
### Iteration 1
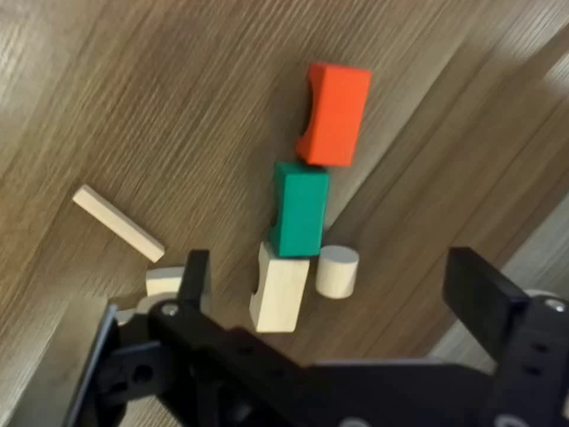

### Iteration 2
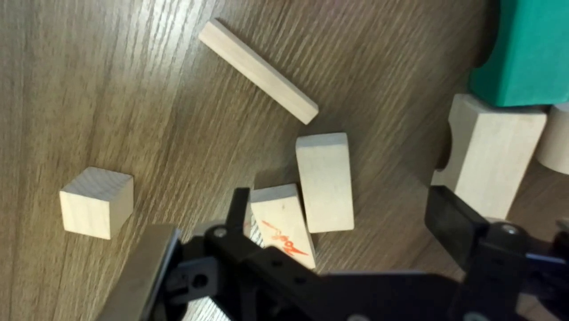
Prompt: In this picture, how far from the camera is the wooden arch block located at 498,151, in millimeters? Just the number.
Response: 151

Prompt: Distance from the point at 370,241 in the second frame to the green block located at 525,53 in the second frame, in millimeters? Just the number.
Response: 135

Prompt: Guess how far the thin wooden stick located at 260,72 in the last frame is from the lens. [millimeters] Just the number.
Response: 160

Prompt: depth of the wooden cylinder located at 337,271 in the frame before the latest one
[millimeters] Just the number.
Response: 324

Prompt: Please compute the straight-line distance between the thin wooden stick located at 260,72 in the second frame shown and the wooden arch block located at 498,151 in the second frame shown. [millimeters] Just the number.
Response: 118

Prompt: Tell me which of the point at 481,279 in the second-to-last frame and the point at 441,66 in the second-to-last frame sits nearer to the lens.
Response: point at 481,279 in the second-to-last frame

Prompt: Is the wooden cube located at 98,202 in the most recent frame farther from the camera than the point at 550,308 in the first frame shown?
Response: yes

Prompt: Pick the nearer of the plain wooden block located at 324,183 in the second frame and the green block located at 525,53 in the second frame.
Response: green block

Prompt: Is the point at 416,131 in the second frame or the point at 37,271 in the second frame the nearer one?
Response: point at 416,131 in the second frame

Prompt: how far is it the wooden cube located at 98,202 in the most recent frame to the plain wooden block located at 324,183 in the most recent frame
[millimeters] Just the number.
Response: 128

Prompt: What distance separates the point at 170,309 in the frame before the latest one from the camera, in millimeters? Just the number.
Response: 111

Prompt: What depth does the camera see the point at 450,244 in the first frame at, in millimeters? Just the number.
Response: 376

